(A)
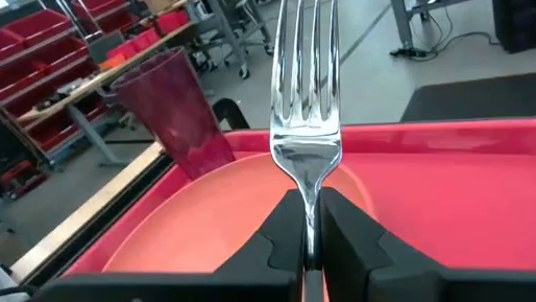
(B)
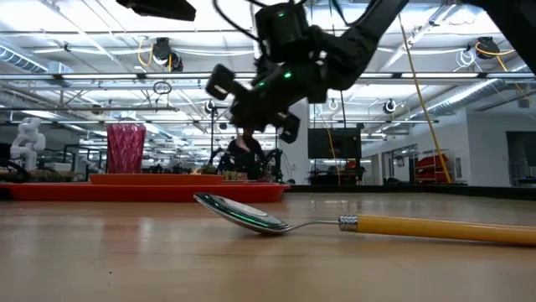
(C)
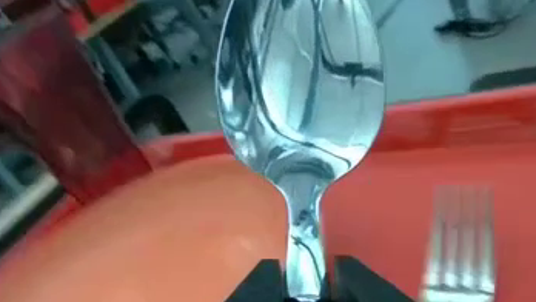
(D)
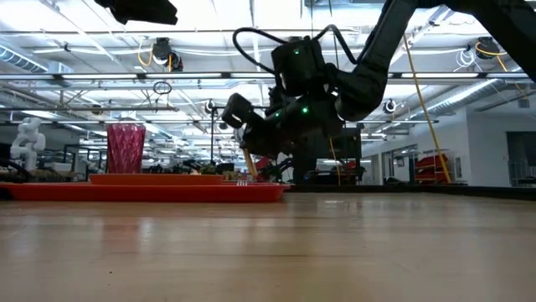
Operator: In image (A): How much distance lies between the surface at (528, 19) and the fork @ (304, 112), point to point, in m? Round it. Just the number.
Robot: 2.7
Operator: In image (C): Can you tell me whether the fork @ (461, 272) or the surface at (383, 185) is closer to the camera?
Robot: fork @ (461, 272)
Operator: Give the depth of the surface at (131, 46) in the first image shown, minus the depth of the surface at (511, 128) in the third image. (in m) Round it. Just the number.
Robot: 2.9
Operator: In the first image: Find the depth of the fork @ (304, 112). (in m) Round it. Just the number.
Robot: 0.1
